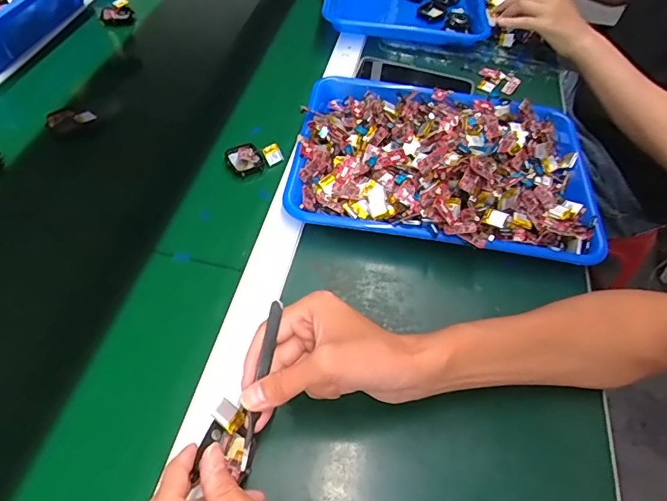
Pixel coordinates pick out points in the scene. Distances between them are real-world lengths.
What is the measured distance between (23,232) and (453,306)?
0.494 metres

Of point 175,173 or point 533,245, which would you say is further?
point 175,173

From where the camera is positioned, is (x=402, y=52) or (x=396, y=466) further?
(x=402, y=52)

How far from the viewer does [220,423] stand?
12.41 inches

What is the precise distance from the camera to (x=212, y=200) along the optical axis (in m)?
0.504

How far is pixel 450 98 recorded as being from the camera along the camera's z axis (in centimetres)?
59.1

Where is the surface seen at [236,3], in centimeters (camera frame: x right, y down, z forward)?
(-36.5, -92.2, 173.9)

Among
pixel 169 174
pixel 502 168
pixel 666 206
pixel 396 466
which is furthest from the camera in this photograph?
pixel 169 174

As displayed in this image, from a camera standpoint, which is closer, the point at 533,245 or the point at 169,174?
the point at 533,245

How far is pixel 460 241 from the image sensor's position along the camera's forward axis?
1.484 feet

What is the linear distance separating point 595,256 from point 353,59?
0.436 m

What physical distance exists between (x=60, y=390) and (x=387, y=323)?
16.97 inches

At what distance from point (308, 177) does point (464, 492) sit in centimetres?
32.5

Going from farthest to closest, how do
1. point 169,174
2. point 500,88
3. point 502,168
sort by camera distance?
1. point 169,174
2. point 500,88
3. point 502,168

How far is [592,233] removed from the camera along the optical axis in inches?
18.70

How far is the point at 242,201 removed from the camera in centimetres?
51.0

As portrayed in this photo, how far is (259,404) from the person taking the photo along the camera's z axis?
0.320m

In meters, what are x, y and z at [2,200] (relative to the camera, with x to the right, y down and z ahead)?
(-0.373, -0.056, 0.524)

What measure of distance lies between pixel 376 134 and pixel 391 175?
0.236 feet

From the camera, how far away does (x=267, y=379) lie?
0.326 meters

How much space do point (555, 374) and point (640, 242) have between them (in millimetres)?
695

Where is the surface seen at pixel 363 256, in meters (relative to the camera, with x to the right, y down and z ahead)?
(0.030, 0.006, 0.468)

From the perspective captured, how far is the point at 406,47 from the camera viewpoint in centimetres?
69.8
